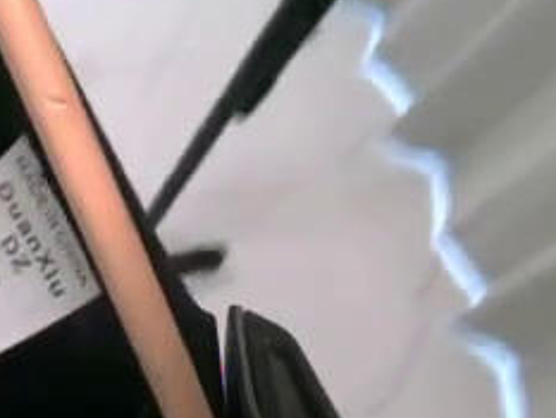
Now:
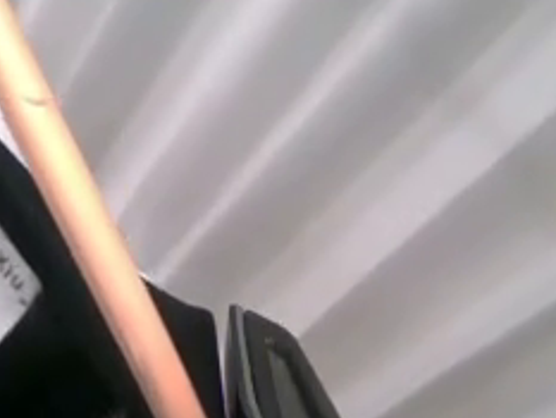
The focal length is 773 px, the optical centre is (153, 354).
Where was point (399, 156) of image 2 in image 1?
out of view
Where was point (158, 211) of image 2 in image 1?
[510, 222]
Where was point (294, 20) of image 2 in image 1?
out of view
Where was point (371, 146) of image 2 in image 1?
out of view
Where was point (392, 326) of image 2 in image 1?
out of view
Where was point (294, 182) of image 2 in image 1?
out of view
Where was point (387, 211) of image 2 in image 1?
out of view
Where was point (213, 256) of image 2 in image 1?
out of view
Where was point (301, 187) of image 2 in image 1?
out of view
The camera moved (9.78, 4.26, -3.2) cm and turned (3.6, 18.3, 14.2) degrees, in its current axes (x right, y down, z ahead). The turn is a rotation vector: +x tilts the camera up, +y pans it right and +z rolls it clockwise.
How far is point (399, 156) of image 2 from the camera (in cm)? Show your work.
Same point in image 1: out of view, so can't triangulate
Depth: about 108.0 cm
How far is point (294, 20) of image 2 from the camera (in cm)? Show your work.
Same point in image 1: out of view, so can't triangulate
Depth: about 112.4 cm
